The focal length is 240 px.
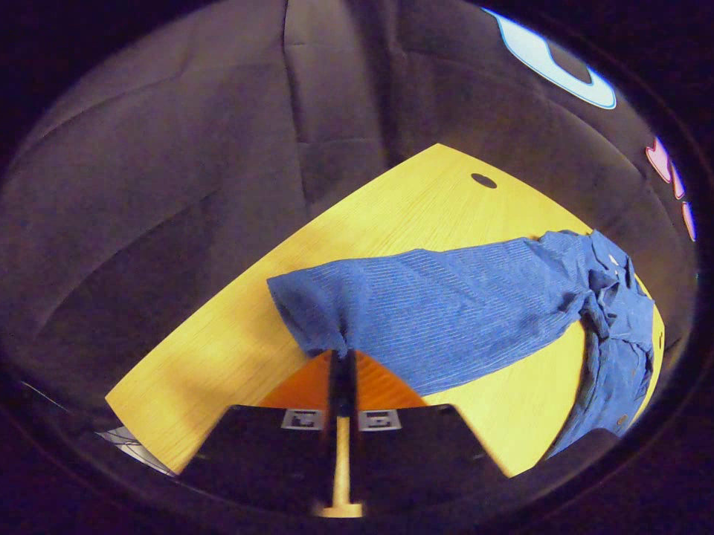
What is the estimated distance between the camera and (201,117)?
29.6 cm

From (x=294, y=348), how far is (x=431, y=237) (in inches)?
7.53

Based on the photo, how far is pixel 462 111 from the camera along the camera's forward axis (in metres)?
0.387

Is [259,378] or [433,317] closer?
[259,378]

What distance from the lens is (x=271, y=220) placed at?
1.971ft

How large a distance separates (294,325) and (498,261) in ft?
0.733

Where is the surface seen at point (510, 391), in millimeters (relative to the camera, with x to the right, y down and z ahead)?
(133, 117, 144)

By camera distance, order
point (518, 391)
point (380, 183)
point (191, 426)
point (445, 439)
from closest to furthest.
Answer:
point (445, 439) < point (191, 426) < point (518, 391) < point (380, 183)

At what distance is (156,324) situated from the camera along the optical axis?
461mm

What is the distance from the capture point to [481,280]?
21.5 cm

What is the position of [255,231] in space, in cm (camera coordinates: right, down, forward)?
(-26.8, -11.1, 58.3)

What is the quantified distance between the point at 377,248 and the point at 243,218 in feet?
1.438

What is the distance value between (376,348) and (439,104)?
585 millimetres

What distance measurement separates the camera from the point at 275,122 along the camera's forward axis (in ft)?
1.395

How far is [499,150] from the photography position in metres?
0.417

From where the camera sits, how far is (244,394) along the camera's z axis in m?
0.133

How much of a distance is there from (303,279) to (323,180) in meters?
0.544

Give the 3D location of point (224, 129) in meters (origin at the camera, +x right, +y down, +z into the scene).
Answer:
(-0.264, -0.328, 0.355)

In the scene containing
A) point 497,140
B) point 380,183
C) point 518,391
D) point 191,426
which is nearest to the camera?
point 191,426

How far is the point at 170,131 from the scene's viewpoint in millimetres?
270

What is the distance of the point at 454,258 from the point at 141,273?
611mm

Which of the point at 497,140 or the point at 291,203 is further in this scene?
the point at 291,203

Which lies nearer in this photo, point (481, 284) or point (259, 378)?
point (259, 378)
